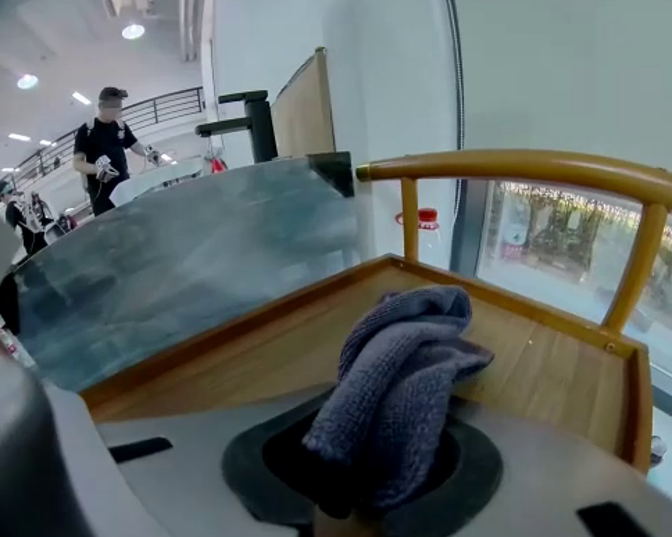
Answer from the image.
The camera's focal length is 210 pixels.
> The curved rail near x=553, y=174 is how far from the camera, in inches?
Its depth is about 4 in.
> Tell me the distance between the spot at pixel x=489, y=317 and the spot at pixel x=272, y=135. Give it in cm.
I'd say 51 cm.
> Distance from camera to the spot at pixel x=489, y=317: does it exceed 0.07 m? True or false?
True.
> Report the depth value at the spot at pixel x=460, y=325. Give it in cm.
Around 10 cm.
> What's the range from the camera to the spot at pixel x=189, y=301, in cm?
About 23 cm from the camera.
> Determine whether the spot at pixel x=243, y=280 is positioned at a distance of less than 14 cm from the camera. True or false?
False.
